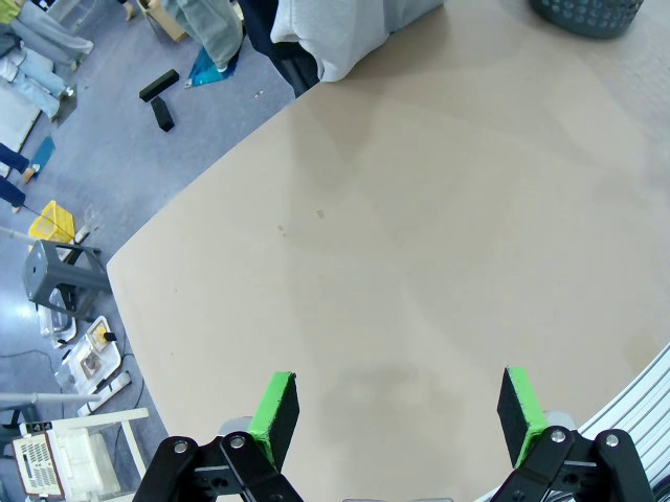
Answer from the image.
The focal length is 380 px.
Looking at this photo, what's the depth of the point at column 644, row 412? About 30.6 cm.
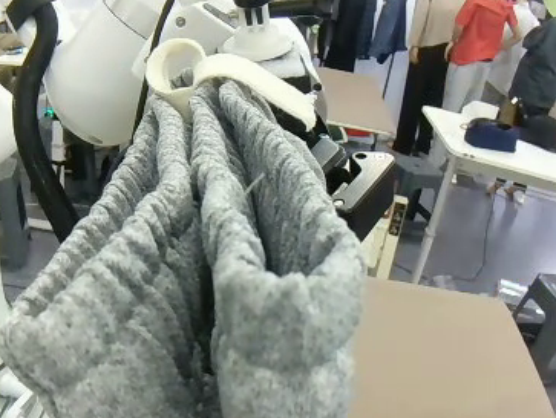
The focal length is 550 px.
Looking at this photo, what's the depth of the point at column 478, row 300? About 88.2 cm.
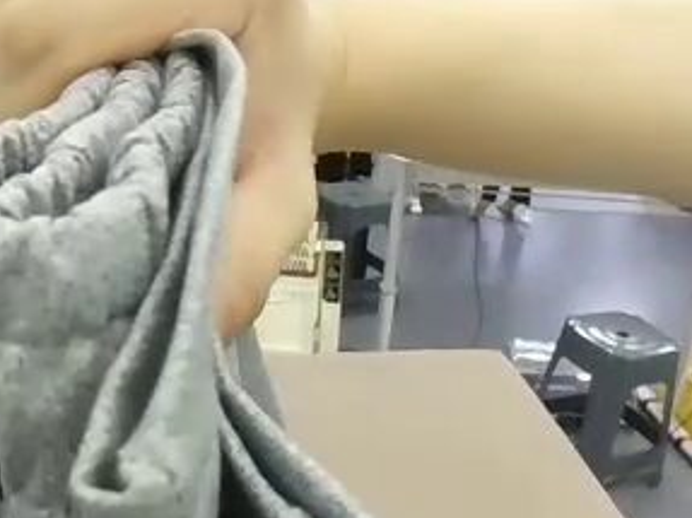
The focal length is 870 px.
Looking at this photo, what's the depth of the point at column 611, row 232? About 426.7 cm.
